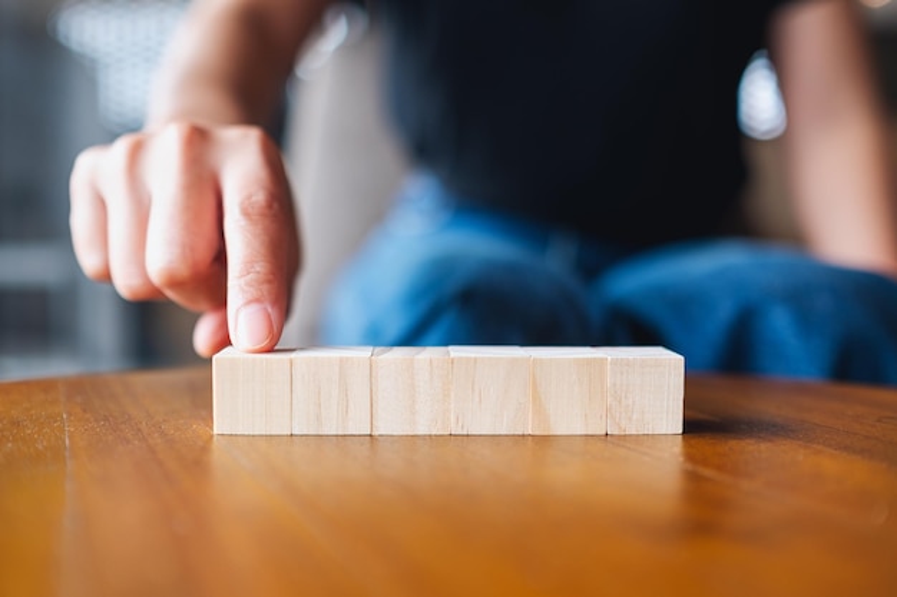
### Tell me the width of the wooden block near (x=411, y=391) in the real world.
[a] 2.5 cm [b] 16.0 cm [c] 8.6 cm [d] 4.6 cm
a

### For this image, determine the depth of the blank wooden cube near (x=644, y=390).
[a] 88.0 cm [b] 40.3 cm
b

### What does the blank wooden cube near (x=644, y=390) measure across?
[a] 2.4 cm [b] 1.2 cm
a

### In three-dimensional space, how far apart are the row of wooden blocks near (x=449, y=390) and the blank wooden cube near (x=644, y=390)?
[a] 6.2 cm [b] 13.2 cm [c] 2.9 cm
a

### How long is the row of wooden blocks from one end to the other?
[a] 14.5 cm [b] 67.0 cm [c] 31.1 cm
a

